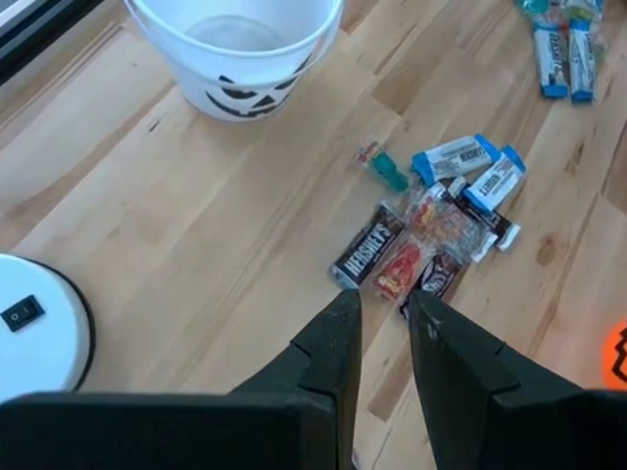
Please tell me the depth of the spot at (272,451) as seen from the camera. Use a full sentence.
In this image, the depth of the spot at (272,451) is roughly 0.036 m.
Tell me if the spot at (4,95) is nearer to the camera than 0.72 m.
yes
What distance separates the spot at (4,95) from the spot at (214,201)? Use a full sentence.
The distance separating the spot at (4,95) and the spot at (214,201) is roughly 0.181 m.
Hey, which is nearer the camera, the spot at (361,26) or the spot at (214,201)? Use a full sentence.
The nearer to the camera, of the spot at (361,26) and the spot at (214,201), is the spot at (214,201).
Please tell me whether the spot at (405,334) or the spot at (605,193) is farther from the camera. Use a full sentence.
Checking the spot at (405,334) against the spot at (605,193), the farther from the camera turns out to be the spot at (605,193).
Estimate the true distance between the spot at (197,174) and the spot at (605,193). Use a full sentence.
Measured in 3D, the distance from the spot at (197,174) to the spot at (605,193) is 0.426 m.
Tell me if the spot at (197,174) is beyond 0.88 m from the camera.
no
